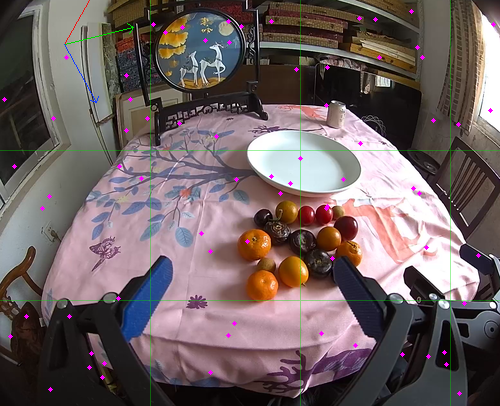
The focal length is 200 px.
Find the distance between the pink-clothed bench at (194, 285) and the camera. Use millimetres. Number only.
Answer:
238
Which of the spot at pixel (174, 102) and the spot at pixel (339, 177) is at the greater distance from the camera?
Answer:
spot at pixel (174, 102)
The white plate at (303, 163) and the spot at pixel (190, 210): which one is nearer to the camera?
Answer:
spot at pixel (190, 210)
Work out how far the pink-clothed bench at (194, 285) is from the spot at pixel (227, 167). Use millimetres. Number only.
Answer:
270
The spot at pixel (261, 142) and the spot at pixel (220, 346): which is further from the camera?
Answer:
spot at pixel (261, 142)
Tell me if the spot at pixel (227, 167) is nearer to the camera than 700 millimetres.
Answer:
Yes.
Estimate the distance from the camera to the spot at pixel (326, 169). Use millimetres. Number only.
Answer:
417
